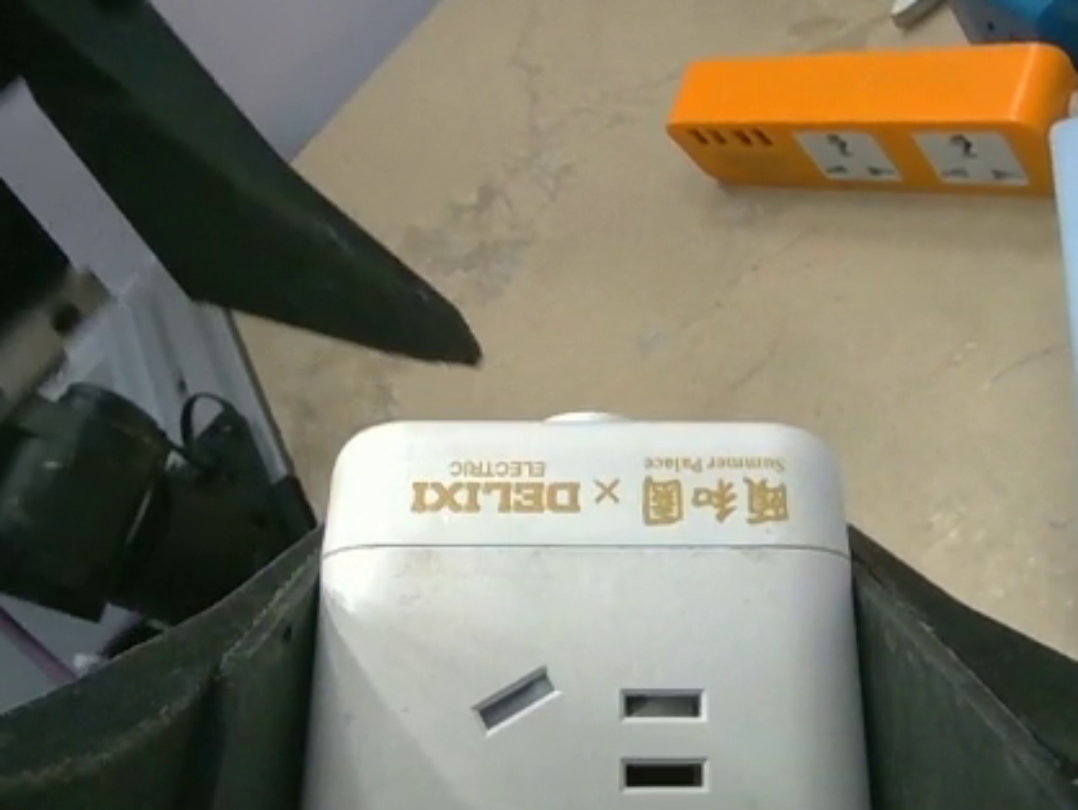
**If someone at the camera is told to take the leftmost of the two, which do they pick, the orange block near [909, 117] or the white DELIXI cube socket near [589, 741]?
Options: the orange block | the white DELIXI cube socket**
the white DELIXI cube socket

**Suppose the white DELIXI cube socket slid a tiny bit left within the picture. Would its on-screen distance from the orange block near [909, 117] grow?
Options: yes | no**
yes

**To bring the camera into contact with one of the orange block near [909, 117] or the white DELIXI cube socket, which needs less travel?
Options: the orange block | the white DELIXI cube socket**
the white DELIXI cube socket

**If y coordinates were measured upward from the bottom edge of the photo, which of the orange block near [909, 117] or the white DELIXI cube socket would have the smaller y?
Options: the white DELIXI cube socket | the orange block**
the white DELIXI cube socket

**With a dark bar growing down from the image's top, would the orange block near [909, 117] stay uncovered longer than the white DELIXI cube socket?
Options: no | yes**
no

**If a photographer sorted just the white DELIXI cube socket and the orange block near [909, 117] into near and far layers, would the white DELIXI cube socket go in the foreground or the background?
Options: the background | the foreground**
the foreground

